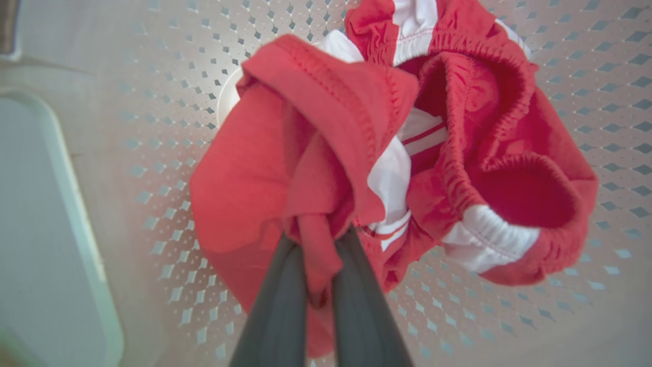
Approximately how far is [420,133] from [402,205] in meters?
0.044

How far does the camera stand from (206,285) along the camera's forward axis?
0.140m

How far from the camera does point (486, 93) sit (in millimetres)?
127

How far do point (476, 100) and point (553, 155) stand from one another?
0.046 meters

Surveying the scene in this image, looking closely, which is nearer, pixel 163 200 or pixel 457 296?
pixel 163 200

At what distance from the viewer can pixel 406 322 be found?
15.7 centimetres

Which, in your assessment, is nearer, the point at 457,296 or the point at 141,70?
the point at 141,70

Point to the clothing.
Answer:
(316, 127)

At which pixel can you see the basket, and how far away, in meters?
(152,168), 0.123 meters

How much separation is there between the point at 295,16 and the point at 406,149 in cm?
11.2

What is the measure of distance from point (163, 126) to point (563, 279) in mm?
250

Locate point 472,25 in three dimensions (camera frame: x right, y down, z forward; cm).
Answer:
(7.9, -8.2, 13.0)

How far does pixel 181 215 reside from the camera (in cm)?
13.6

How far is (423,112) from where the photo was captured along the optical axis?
148 millimetres

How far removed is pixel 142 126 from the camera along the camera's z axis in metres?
0.118

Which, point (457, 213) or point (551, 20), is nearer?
point (457, 213)

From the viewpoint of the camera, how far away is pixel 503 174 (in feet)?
0.411

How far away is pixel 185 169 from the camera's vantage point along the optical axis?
146 mm

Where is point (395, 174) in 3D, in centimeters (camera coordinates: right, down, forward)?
(3.9, -0.1, 13.8)
